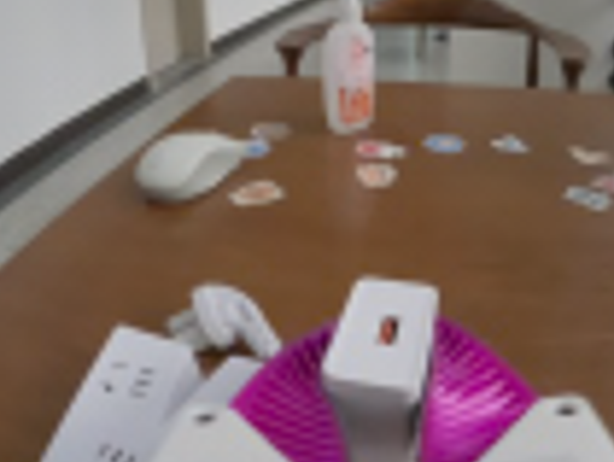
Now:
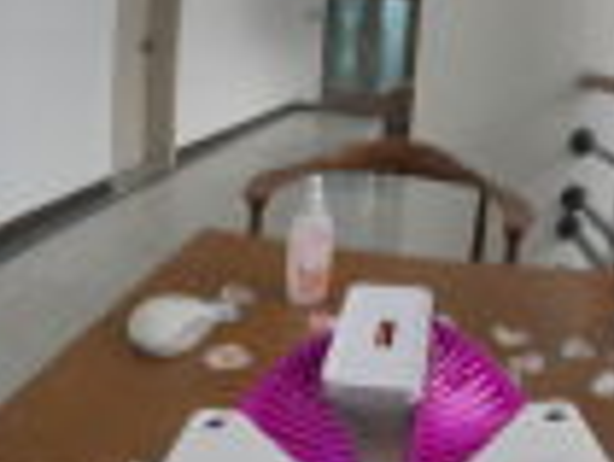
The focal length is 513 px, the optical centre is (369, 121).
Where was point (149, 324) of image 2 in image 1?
[161, 163]
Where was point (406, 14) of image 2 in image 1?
out of view
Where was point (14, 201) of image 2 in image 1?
[47, 116]
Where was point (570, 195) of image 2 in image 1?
out of view
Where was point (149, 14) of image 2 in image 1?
out of view
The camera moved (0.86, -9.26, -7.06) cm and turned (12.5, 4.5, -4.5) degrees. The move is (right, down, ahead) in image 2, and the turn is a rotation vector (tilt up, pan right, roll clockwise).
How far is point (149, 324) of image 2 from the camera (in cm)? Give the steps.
Match in image 1: (161, 163)
Lens distortion: too large to triangulate
Depth ≈ 42.5 cm
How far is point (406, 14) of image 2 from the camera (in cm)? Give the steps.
Match in image 1: out of view, so can't triangulate
Depth ≈ 706.6 cm
